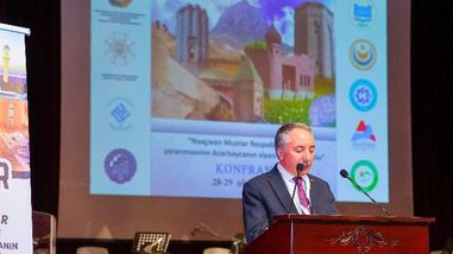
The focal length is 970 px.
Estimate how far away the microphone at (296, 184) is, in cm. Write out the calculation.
Edge pixels: (298, 163), (294, 199)
Actual size parallel to the image plane ≈ 15.5 cm
Size in pixels = √((298 − 294)² + (199 − 163)²) = 36 px
Depth = focal length × actual size / size in pixels = 970 × 15.5 / 36 = 417.6 cm
